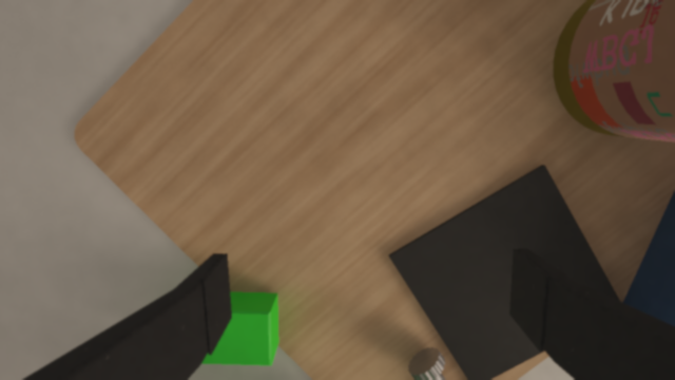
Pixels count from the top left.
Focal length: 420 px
Q: Tell me the distance from the camera to the block located at (x=249, y=331). Say it as you would aloud.
A: Two hundred three millimetres
Q: depth from camera for the tile located at (x=480, y=266)
Say it as you would aloud.
A: Two hundred fourteen millimetres
Q: Give me the range from the camera to the spot at (x=562, y=60). Say it as you would aloud.
A: One hundred eighty-nine millimetres
Q: What's the camera depth reading for the spot at (x=474, y=24)? Say it as you would aloud.
A: One hundred ninety-five millimetres
Q: What depth does the camera see the spot at (x=253, y=136) at? Say it as you would aloud.
A: Two hundred eight millimetres
Q: what is distance between the block located at (x=249, y=331) and the tile located at (x=480, y=266)
Say it as you would aloud.
A: One hundred twenty millimetres
